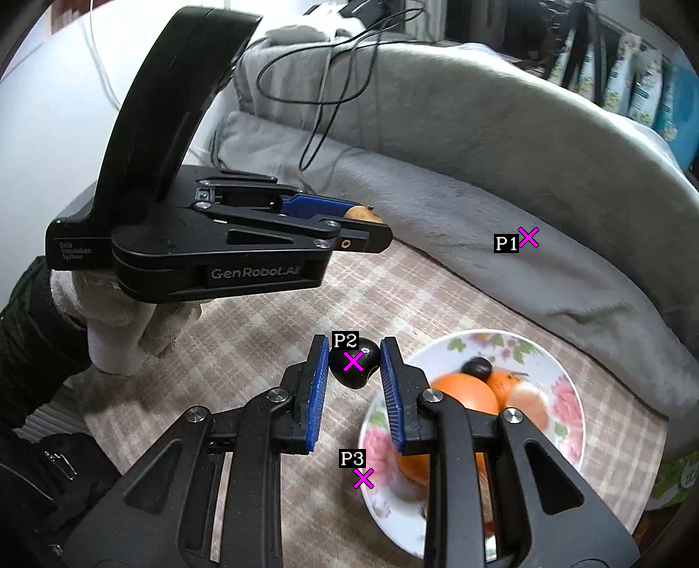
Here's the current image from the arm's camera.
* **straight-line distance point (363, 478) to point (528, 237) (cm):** 24
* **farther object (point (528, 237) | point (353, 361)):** point (528, 237)
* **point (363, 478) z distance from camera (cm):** 13
